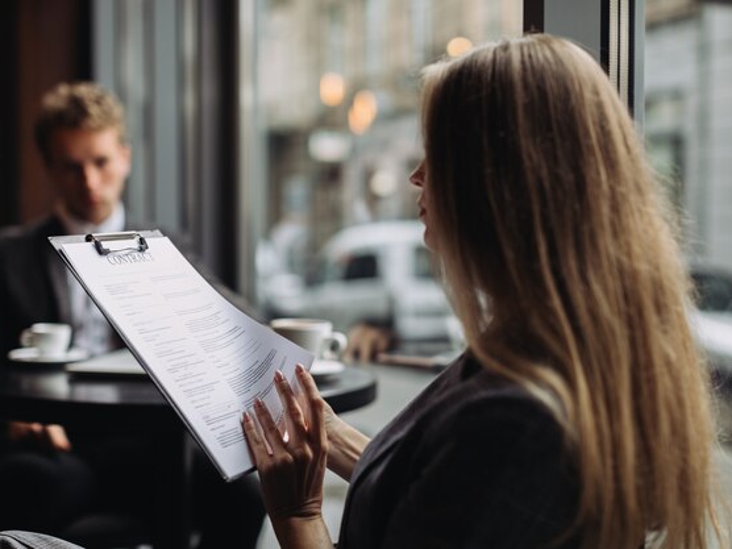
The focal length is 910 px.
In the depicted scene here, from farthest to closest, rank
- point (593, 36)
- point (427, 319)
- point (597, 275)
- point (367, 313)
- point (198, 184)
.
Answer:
point (367, 313)
point (427, 319)
point (198, 184)
point (593, 36)
point (597, 275)

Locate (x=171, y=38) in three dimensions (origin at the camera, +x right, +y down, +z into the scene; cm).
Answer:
(-73, -88, 342)

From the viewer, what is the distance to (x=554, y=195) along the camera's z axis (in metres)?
0.86

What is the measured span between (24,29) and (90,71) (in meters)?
0.68

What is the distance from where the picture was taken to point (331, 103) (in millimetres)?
12088

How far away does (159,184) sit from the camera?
3.43m

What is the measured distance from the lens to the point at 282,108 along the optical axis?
12.6 meters

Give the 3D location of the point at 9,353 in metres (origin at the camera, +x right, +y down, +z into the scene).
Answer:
(-0.81, 0.18, 2.07)

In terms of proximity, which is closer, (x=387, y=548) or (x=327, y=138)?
(x=387, y=548)

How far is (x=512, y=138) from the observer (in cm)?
86

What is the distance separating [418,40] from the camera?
6.48m

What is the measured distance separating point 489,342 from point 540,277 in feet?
0.26

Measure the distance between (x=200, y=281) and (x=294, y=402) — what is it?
0.21m

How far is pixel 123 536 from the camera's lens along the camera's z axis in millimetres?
1867

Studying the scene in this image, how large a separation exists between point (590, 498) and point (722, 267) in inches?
130

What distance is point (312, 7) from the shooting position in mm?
11351

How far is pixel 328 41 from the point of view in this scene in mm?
11096

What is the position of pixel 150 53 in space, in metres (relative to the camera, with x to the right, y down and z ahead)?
(-0.84, -0.86, 3.54)

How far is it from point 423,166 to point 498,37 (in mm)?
158

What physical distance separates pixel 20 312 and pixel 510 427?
176cm

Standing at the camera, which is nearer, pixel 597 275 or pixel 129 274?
pixel 597 275

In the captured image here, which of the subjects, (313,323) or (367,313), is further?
(367,313)

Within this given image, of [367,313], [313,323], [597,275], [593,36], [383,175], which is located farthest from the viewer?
[383,175]
